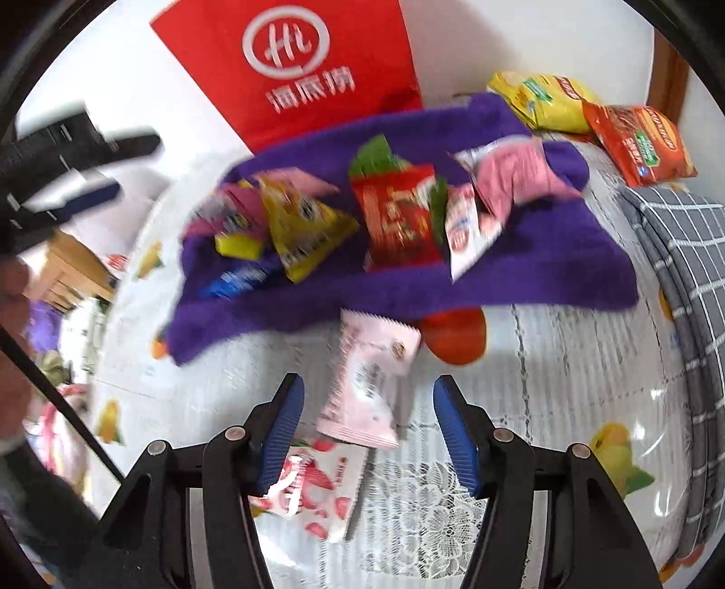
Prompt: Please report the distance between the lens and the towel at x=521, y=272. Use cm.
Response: 14.3 centimeters

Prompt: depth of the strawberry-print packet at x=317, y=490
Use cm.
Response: 13.8 centimeters

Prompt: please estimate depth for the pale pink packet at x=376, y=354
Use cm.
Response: 15.8 centimeters

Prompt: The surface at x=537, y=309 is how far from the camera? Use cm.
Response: 15.8 centimeters

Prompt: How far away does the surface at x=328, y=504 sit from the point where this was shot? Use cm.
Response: 13.5 centimeters

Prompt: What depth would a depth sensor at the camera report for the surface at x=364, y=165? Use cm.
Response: 18.5 centimeters

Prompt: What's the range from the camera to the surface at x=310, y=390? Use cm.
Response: 17.9 centimeters

